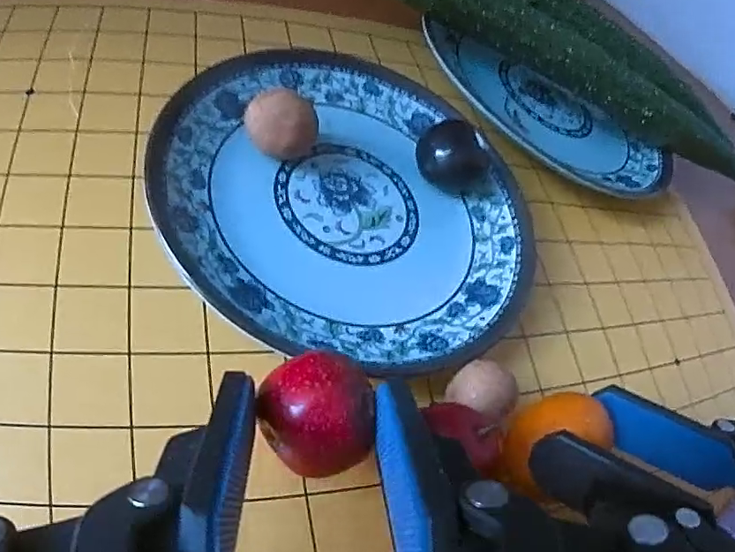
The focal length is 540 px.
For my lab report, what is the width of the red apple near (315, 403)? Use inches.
1.1 in
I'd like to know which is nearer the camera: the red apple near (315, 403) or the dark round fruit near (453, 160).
The red apple
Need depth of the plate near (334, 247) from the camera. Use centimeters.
18.7 cm
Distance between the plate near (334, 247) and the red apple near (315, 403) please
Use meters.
0.079 m
